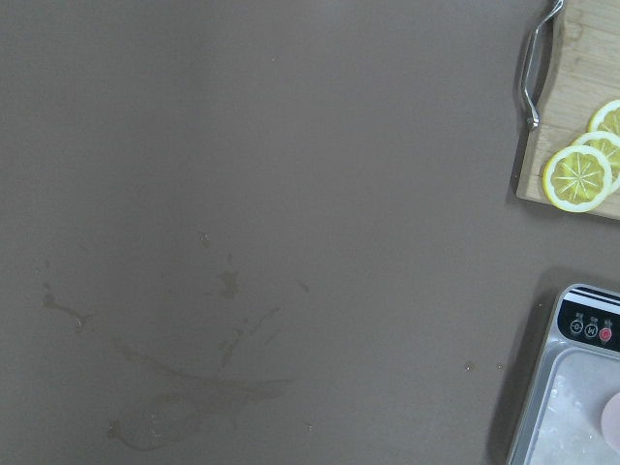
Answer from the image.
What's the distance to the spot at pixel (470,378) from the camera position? 16.4 inches, roughly.
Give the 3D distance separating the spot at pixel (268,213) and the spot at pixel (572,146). I get 10.4 inches.
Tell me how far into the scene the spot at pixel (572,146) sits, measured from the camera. Maybe 15.0 inches.
